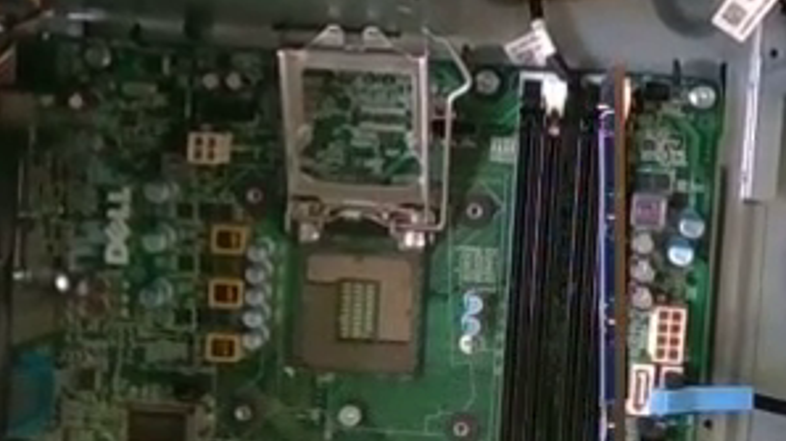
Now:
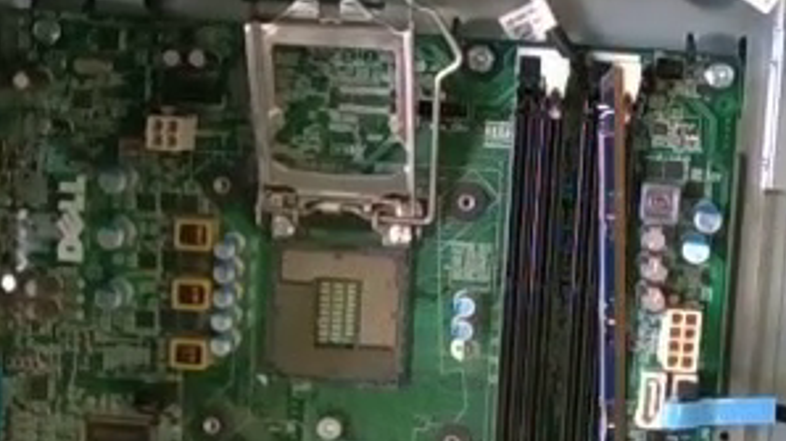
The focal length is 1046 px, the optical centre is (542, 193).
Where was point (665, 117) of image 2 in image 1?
[653, 134]
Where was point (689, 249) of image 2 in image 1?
[675, 253]
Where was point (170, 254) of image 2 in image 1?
[206, 257]
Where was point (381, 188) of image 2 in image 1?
[397, 198]
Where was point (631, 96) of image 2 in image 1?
[625, 113]
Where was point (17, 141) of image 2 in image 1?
[70, 156]
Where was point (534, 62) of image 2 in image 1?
[535, 84]
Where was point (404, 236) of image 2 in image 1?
[419, 241]
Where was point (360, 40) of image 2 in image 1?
[380, 66]
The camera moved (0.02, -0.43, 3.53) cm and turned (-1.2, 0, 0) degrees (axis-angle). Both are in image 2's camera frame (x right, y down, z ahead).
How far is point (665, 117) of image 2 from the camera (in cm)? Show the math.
Same point in image 1: (653, 134)
Lens distortion: small
Corrected for the turn = (653, 134) rotated by (1.2, 0, 0) degrees = (653, 112)
Disparity in x = 653 - 665 = -12 px
Pixels from centre = 653 - 542 = 111 px
Depth = (focal length × move right - pixels from centre × move ahead) / disparity = (1046 × 0.02 - 111 × 3.53) / (-12) = (20.92 - 391.83) / (-12) = -370.91 / (-12) = 30.9 cm
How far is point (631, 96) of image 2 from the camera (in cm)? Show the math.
Same point in image 1: (625, 113)
Lens distortion: small
Corrected for the turn = (625, 113) rotated by (1.2, 0, 0) degrees = (625, 91)
Disparity in x = 625 - 631 = -6 px, too small to triangulate
Estimated depth ≈ 30.6 cm
